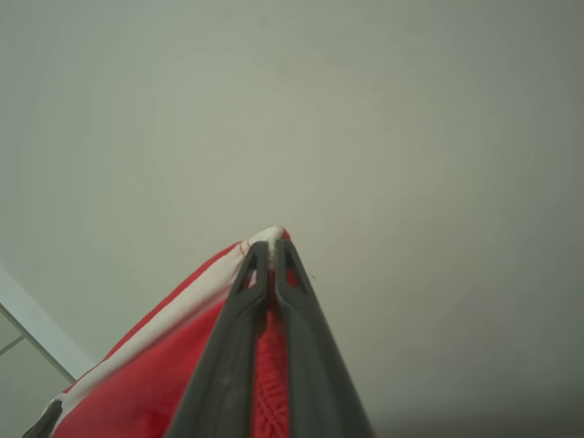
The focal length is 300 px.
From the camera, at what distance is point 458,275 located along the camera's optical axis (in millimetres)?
352

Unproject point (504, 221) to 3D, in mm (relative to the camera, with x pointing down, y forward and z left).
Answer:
(3, 318, -222)

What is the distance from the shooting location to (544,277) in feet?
1.056

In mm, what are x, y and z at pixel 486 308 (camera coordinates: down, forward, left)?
(106, 358, -229)

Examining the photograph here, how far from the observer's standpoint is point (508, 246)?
1.053 ft

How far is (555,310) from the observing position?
1.103 feet

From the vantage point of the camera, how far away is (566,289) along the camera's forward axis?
322 millimetres

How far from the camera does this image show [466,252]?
0.340 m

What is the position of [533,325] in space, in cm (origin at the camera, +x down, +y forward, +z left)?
(12.5, 35.3, -28.2)

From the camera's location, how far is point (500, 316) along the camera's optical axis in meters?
0.356

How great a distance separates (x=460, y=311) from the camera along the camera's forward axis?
37.2 cm

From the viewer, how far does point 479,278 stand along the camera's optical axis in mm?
344
